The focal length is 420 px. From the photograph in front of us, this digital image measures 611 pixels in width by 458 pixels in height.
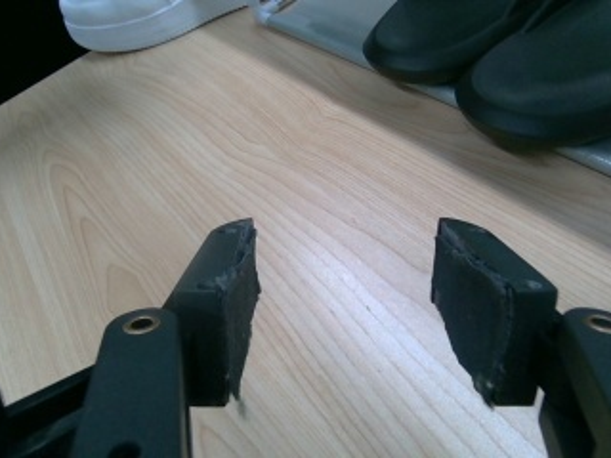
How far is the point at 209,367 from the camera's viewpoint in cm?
7.4

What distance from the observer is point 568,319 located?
67 millimetres

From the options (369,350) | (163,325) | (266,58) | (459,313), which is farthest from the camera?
(266,58)

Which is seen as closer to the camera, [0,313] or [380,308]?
[380,308]

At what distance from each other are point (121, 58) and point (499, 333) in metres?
0.485

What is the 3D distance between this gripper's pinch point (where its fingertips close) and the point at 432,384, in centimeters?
9.8

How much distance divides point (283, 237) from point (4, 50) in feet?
1.440

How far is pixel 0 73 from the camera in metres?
0.468

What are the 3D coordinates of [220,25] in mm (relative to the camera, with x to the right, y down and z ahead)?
(-88, -212, 432)

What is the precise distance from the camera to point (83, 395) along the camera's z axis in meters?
0.065

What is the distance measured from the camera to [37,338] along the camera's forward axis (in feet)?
0.815

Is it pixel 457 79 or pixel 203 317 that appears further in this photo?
pixel 457 79

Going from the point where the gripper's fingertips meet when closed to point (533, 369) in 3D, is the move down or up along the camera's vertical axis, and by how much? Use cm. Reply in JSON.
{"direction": "down", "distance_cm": 1.9}

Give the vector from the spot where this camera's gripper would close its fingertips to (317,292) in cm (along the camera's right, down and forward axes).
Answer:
(-0.4, 2.7, 10.5)

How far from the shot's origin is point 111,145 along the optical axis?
351 mm

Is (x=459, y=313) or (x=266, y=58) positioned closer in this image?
(x=459, y=313)

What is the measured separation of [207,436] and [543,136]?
0.215 metres

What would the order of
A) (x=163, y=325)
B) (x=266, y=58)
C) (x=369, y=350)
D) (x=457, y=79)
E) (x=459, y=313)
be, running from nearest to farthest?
(x=163, y=325)
(x=459, y=313)
(x=369, y=350)
(x=457, y=79)
(x=266, y=58)

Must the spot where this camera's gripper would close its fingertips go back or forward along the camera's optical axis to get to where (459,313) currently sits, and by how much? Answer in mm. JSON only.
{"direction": "back", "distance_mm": 22}

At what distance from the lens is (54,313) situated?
0.256 metres

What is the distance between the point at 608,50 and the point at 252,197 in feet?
0.711

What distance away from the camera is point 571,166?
22.2cm

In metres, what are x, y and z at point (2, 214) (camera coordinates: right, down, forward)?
(-0.241, -0.011, 0.333)

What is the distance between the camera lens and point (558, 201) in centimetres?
21.2

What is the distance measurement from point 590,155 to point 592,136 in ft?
0.054

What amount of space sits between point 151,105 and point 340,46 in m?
0.174

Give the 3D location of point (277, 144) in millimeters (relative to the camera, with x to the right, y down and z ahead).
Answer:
(-20, -61, 297)
